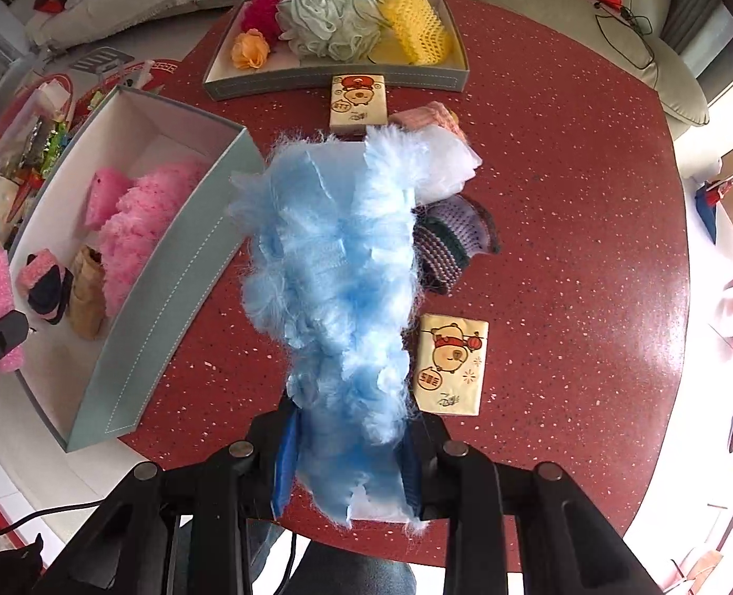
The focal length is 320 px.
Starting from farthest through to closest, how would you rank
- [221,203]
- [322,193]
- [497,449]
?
[497,449], [221,203], [322,193]

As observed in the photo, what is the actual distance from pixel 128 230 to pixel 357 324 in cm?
22.1

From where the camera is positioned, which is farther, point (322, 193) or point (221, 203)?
point (221, 203)

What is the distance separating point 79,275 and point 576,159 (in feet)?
1.820

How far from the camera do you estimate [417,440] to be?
0.271 feet

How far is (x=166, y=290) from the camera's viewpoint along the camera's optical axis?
206 millimetres

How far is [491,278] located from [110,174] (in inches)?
15.75

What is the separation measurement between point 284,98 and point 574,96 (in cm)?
38.0

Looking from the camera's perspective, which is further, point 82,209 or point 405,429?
point 82,209

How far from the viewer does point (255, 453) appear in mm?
73

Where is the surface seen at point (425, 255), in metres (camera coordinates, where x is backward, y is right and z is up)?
(-0.225, 0.042, 0.030)

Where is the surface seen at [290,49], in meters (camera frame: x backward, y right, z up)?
(-0.289, -0.083, 0.293)

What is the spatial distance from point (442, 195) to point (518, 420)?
0.202m

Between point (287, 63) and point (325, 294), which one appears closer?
point (325, 294)

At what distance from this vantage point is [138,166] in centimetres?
29.2

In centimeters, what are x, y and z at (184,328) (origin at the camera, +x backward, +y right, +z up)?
(-26.0, -16.4, -2.7)

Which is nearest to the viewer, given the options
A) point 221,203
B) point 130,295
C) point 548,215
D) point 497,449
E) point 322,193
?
point 322,193

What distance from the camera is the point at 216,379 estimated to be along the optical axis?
0.259m

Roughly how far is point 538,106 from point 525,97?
0.065ft

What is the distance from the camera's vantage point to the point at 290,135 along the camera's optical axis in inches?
11.63

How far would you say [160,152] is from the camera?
0.964 feet

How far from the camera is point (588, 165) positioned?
29.1cm

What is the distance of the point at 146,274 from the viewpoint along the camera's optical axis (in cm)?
17.4
